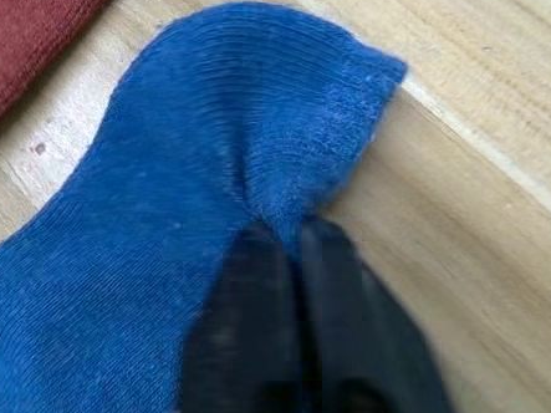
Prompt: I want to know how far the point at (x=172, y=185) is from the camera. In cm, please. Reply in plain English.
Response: The point at (x=172, y=185) is at a depth of 10.1 cm.

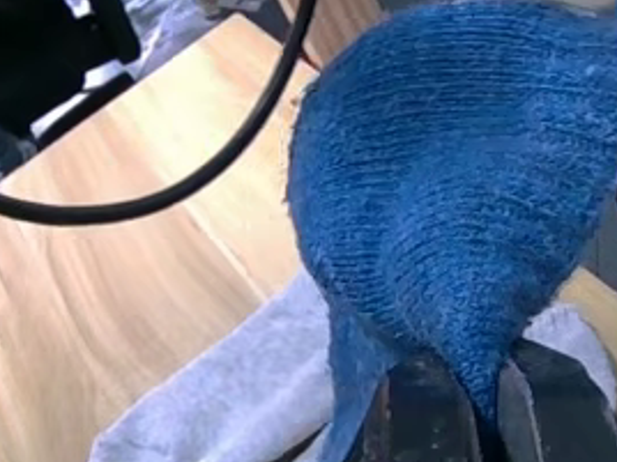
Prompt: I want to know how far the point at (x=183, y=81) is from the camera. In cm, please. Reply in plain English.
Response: The point at (x=183, y=81) is at a depth of 55.9 cm.

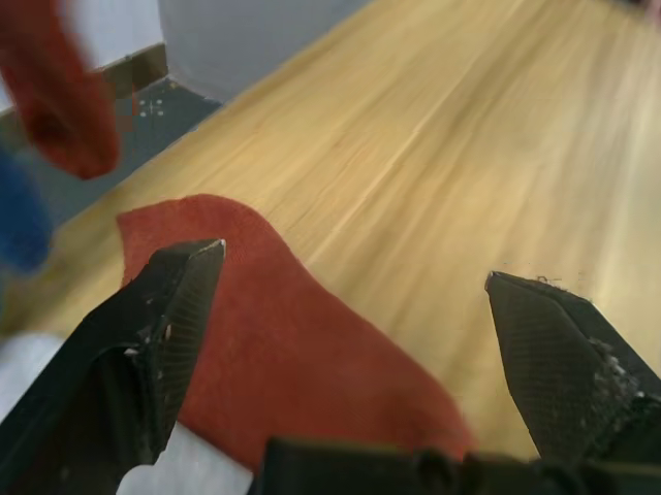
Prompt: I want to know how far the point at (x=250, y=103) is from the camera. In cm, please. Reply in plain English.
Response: The point at (x=250, y=103) is at a depth of 26.8 cm.

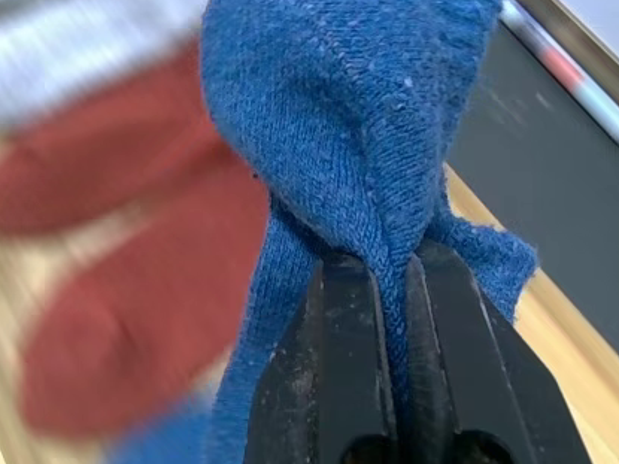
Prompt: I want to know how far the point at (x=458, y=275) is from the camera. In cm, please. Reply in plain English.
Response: The point at (x=458, y=275) is at a depth of 8.2 cm.

